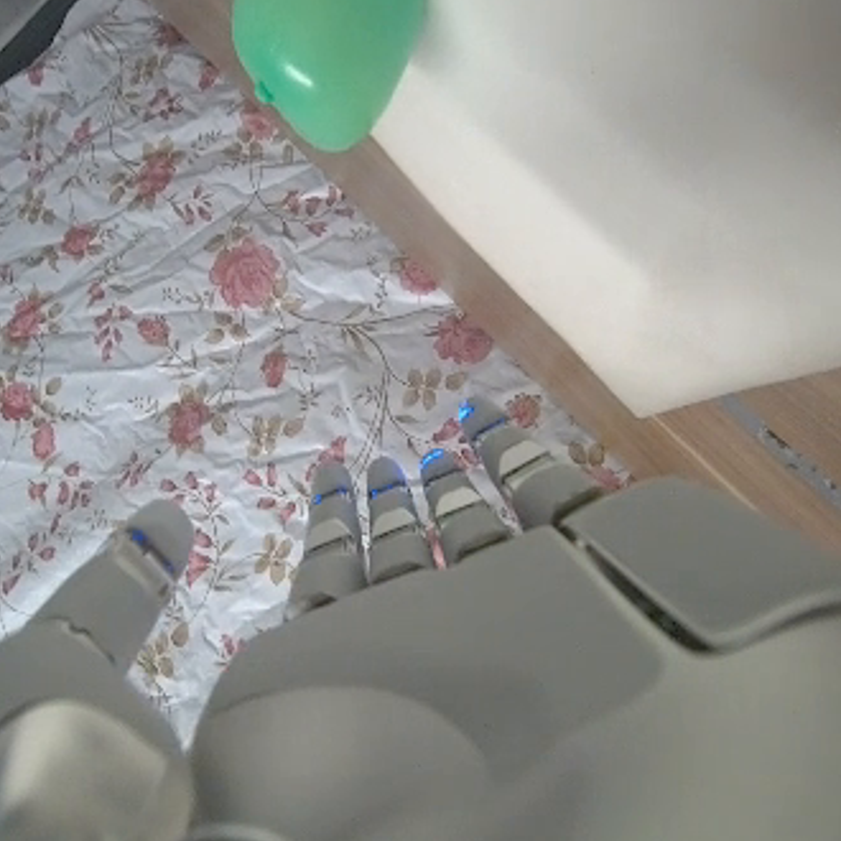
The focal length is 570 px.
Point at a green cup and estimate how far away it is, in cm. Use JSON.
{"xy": [330, 44], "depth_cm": 20.6}
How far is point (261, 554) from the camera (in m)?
0.603
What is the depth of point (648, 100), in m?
0.182
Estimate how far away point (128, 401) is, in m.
0.689
